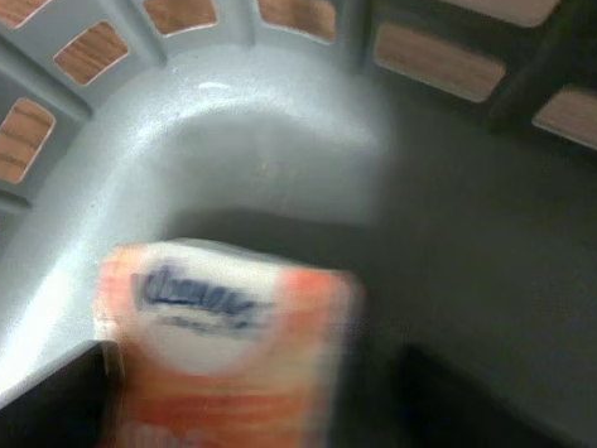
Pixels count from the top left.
You point straight at the orange snack packet after moving 0.005 m to the left and 0.021 m up.
In this image, the depth of the orange snack packet is roughly 0.079 m.
